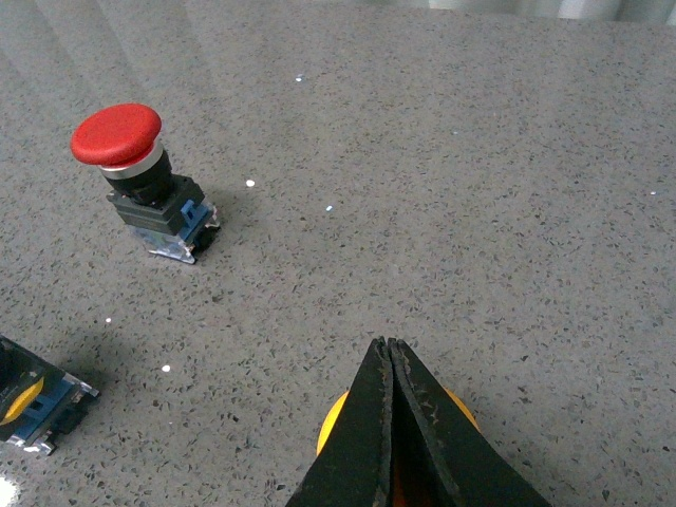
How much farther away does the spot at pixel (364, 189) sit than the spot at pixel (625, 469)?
97 mm more distance.
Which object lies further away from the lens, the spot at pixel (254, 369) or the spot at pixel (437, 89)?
The spot at pixel (437, 89) sits farther back.
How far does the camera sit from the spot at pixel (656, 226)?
The camera is 212 mm from the spot at pixel (656, 226).
